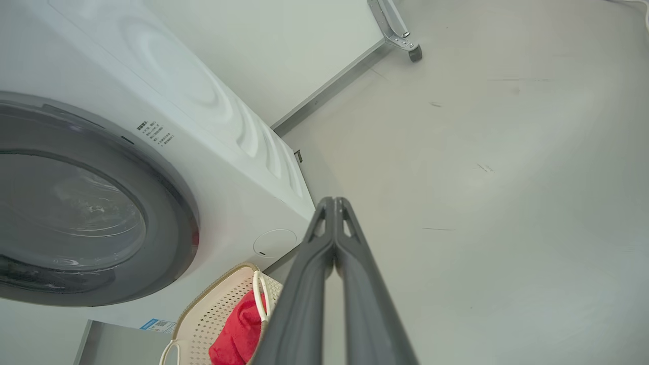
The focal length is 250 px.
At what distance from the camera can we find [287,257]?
65.8 cm

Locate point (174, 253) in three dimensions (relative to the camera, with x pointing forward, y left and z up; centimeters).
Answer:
(47.8, 28.6, -13.8)

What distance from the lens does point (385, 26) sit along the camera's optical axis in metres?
0.898

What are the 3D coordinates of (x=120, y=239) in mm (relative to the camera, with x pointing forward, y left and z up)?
(504, 415, -118)

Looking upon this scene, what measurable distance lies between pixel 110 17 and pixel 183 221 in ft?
1.184

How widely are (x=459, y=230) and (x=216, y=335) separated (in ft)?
1.973

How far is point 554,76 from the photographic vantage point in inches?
20.56

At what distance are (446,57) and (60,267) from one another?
3.661 ft

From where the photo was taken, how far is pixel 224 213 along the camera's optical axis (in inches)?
19.69

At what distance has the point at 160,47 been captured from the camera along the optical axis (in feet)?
1.626

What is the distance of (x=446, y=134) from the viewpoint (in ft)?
1.994

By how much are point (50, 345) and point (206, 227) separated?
104.3 centimetres

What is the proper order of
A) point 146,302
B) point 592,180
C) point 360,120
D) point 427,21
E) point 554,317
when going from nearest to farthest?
point 554,317 < point 592,180 < point 146,302 < point 360,120 < point 427,21

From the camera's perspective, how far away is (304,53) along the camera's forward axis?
0.890 m

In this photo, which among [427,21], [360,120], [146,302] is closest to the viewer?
[146,302]

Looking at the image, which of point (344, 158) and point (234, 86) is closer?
point (344, 158)

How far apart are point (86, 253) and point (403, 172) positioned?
72.0 cm

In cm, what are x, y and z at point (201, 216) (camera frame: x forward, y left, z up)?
(48.8, 23.7, -6.7)

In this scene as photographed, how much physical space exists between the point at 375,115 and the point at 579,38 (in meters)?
0.515

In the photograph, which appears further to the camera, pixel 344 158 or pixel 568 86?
pixel 344 158

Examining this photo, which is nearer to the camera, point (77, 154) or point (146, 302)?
point (77, 154)

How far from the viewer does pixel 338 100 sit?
0.999 meters

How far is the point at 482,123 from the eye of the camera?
56.4 cm
